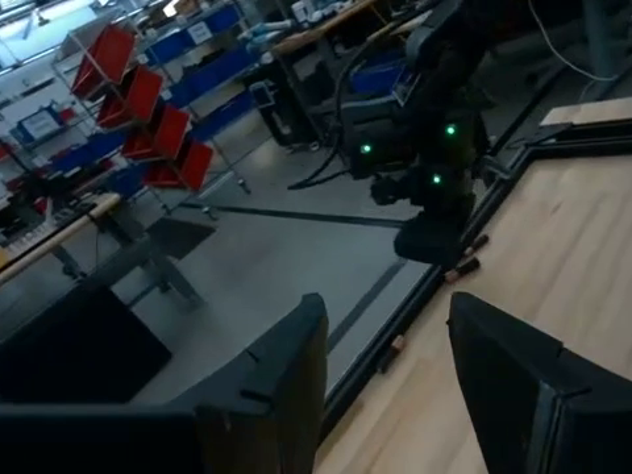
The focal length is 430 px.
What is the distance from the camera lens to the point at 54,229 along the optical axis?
225.7 centimetres

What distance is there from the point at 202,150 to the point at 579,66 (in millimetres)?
2940

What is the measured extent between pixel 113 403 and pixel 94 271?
0.684m

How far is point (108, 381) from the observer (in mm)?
2166

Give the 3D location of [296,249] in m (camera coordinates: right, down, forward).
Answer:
(-0.117, 0.080, 2.721)

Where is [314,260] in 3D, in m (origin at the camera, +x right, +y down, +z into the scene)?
(-0.008, 0.136, 2.512)

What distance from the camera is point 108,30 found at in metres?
3.262

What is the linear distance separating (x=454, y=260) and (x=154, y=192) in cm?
485.6

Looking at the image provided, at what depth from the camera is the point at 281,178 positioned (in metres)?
3.988

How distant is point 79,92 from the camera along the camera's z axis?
11.904 feet

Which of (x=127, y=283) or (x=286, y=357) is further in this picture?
(x=127, y=283)

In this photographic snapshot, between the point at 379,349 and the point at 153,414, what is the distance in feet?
1.572

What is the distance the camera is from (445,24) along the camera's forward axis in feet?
1.172

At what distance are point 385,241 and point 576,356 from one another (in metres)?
2.265

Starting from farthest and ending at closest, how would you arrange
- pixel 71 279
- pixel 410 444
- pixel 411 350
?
1. pixel 71 279
2. pixel 411 350
3. pixel 410 444

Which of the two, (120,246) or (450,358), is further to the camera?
(120,246)

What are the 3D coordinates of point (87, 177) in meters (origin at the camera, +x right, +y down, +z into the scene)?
(-1.378, -0.362, 2.655)

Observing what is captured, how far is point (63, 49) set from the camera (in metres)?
3.545

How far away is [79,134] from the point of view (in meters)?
4.951

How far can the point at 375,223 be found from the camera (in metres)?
2.513

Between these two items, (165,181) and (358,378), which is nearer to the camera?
(358,378)

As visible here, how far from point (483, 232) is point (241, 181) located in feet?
12.227

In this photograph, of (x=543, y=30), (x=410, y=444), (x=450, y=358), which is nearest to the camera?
(x=410, y=444)
